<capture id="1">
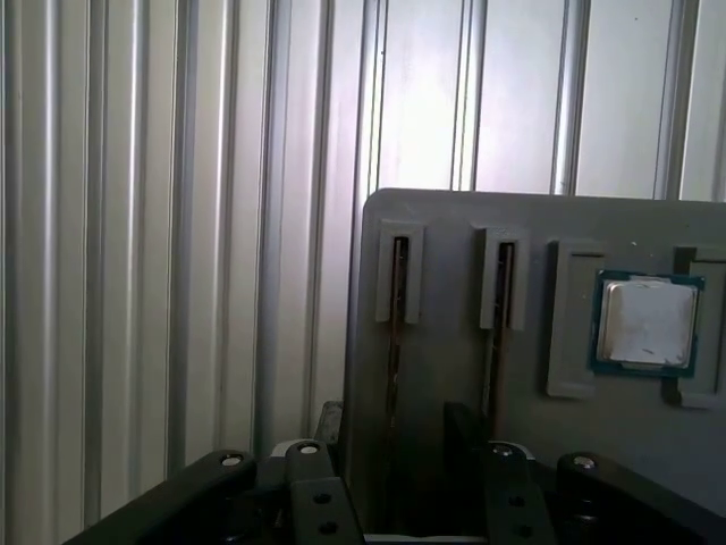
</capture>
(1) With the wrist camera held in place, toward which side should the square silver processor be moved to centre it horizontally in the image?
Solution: left
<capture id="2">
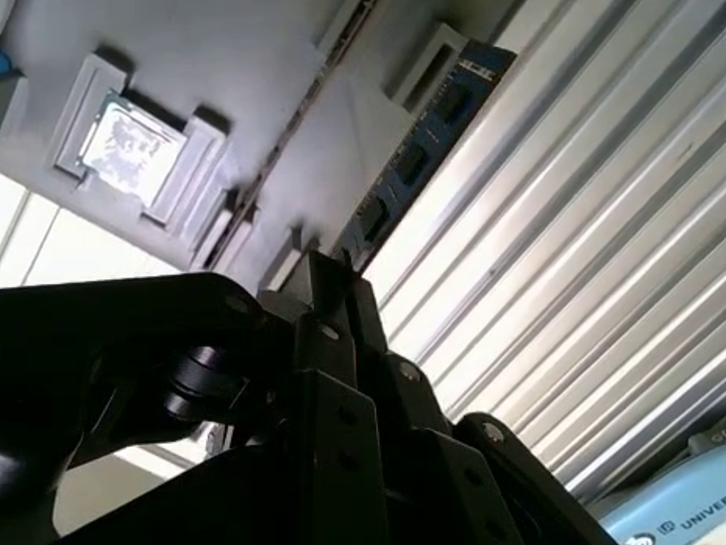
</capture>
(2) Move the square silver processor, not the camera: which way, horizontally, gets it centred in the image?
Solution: right
